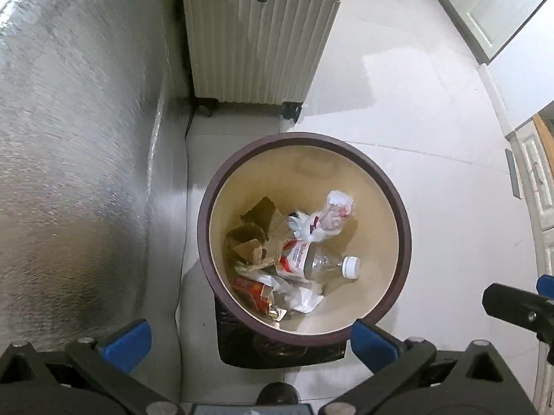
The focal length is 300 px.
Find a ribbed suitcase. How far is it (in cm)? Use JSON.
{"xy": [259, 17], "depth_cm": 52.1}
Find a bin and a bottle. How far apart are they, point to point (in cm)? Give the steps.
Bin: pixel (295, 169), depth ≈ 40.0 cm
Bottle: pixel (304, 260), depth ≈ 44.0 cm
Gap in the image plane ≈ 12.7 cm
Depth gap = 44.0 − 40.0 = 4.0 cm
Distance = √(gap in the image plane² + depth gap²) = √(12.7² + 4.0²) = 13.3 cm
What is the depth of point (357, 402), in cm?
6.3
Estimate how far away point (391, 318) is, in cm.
81.9
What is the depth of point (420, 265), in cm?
85.4
